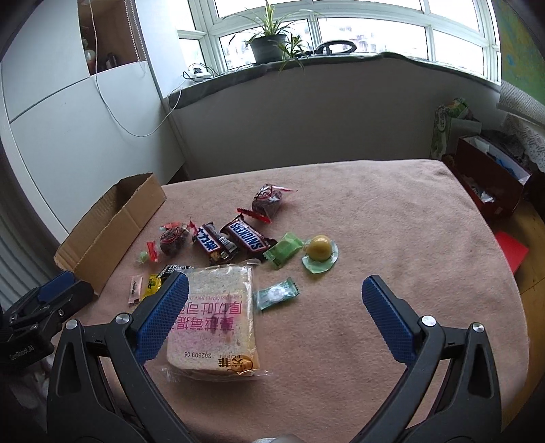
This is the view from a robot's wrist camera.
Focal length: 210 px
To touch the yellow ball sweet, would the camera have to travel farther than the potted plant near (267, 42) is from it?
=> no
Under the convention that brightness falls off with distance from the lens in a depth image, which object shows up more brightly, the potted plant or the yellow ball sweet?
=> the yellow ball sweet
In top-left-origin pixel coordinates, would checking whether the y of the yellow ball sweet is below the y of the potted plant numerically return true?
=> no
